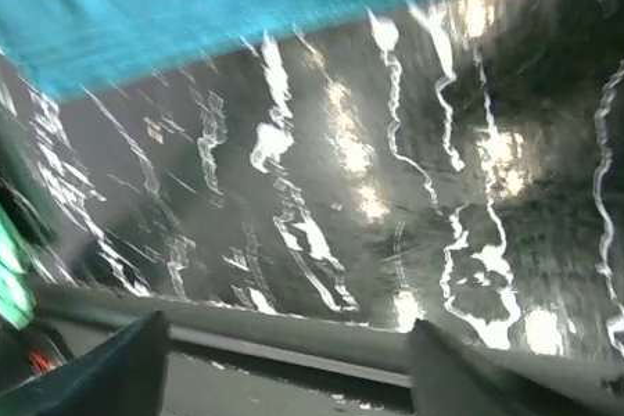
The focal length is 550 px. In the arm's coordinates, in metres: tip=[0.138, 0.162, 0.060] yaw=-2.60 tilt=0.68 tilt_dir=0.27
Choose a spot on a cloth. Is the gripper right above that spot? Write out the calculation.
Cloth: pixel (92, 4)
Where the gripper would land: (380, 238)
Error right in the picture ~ -0.121 m
Error up in the picture ~ 0.057 m
Picture right, in the arm's axes = (cos(yaw), sin(yaw)) = (cos(-2.60), sin(-2.60)) = (-0.857, -0.516)
Picture up, in the arm's axes = (-sin(yaw), cos(yaw)) = (0.516, -0.857)
Move = error right * picture right + error up * picture up = -0.121 * (-0.857, -0.516) + 0.057 * (0.516, -0.857) = (0.133, 0.014) m
New position = tip + move = (0.138, 0.162) + (0.133, 0.014) = (0.271, 0.176) m
Distance to move = sqrt(0.133**2 + 0.014**2) = 0.134 m
Lined up (within 0.02 m)? 0.134 >= 0.02, so no
